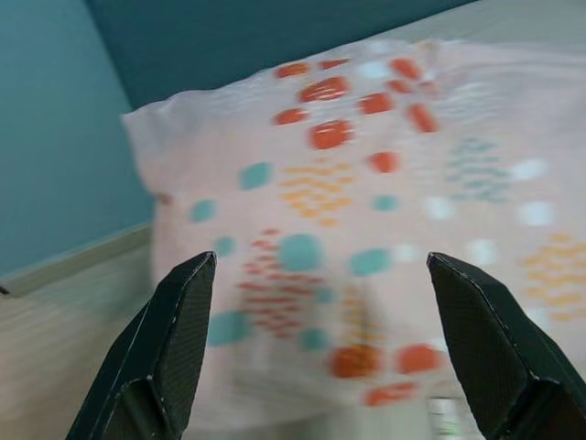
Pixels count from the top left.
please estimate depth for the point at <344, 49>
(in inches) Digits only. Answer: 15.2
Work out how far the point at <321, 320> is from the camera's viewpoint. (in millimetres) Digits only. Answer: 256
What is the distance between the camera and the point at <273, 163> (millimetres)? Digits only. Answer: 296
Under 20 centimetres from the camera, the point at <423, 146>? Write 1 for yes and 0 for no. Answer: 0
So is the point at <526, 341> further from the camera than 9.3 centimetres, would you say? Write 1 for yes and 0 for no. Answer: 0
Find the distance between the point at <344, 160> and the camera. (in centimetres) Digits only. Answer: 28.7
